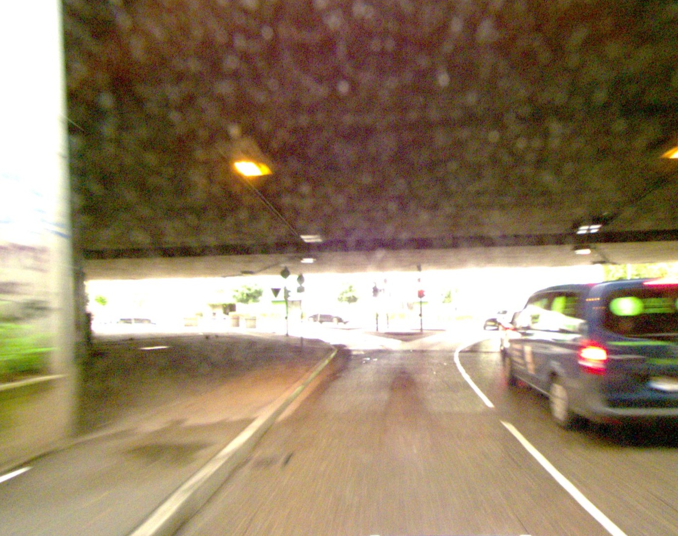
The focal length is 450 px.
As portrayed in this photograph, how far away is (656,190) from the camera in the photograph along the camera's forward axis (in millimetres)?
10571

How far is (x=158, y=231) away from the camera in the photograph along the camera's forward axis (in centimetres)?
1531

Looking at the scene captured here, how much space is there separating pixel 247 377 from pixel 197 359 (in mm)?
4827

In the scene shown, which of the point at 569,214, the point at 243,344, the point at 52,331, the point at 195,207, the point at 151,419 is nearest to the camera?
the point at 52,331

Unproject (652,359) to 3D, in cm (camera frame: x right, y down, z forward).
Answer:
(312, 90, 409)

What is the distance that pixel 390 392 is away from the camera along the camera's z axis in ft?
28.5

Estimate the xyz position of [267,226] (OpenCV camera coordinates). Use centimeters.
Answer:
(-218, -128, 1475)

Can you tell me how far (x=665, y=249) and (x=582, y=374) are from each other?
23026 millimetres

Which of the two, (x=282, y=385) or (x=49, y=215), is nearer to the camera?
(x=49, y=215)

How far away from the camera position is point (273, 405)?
23.8ft

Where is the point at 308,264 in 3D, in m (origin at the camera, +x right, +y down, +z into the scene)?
(-1.66, -0.12, 26.99)

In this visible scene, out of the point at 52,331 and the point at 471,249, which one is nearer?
the point at 52,331

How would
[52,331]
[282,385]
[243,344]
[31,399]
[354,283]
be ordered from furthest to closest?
[354,283] → [243,344] → [282,385] → [52,331] → [31,399]

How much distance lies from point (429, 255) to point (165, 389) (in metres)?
16.4

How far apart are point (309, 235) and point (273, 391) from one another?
8143 millimetres

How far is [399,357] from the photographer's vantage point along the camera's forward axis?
594 inches

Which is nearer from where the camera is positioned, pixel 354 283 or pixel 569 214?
pixel 569 214

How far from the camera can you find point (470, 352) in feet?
52.2

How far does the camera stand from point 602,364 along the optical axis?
13.9 feet

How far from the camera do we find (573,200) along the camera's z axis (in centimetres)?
1143

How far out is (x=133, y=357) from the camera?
15.8 m

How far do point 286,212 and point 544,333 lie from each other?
331 inches

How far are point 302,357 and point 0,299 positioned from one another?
10.3 m
